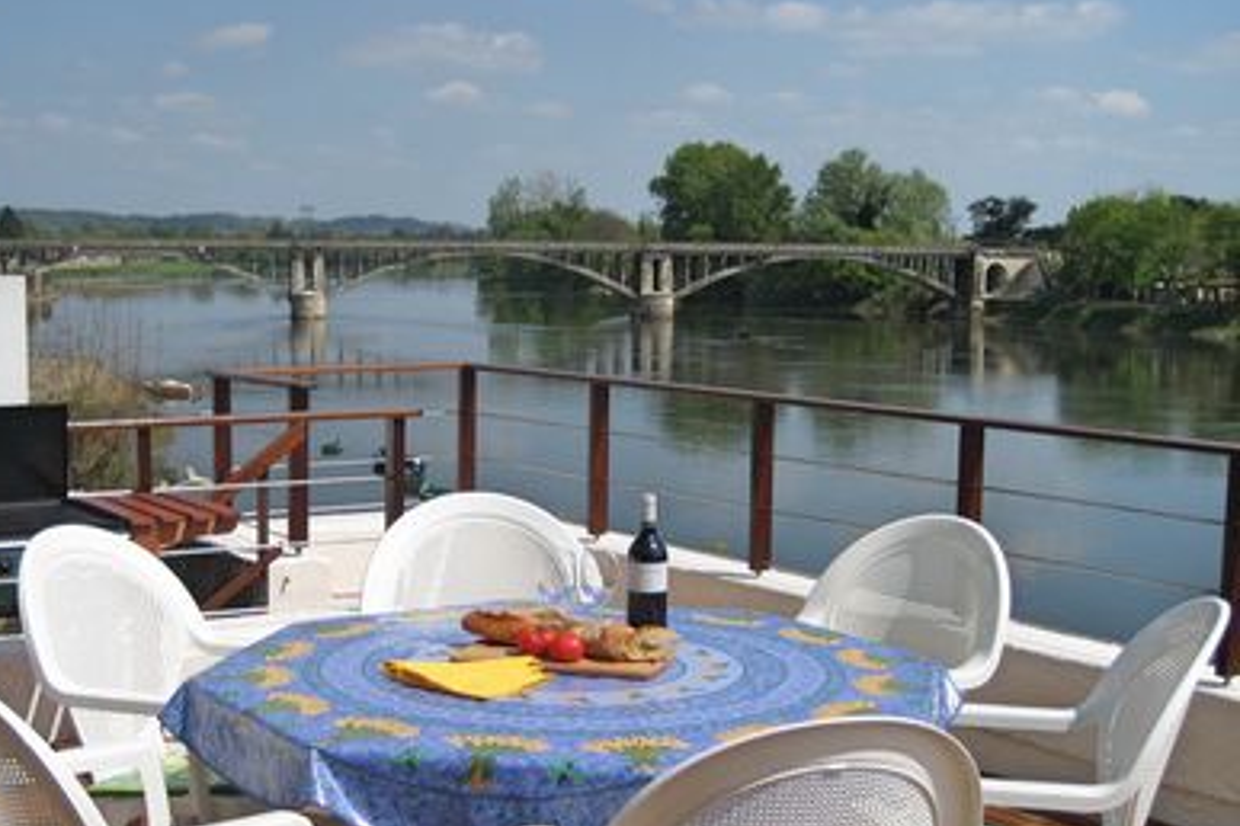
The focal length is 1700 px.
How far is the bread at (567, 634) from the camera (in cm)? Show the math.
Edges: (462, 617), (667, 655)
Real size ≈ 33.1 cm
Apparent size = √((667 - 462)² + (655 - 617)²) = 208 px
Depth = focal length × real size / apparent size = 1700 × 33.1 / 208 = 270.5 cm
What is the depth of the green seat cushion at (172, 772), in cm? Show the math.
Edges: (95, 791), (233, 787)
Real size ≈ 23.8 cm
Apparent size = √((233 - 95)² + (791 - 787)²) = 138 px
Depth = focal length × real size / apparent size = 1700 × 23.8 / 138 = 293.2 cm
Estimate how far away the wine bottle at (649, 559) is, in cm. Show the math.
Edges: (647, 492), (647, 627)
Real size ≈ 22.3 cm
Apparent size = 627 - 492 = 135 px
Depth = focal length × real size / apparent size = 1700 × 22.3 / 135 = 280.8 cm
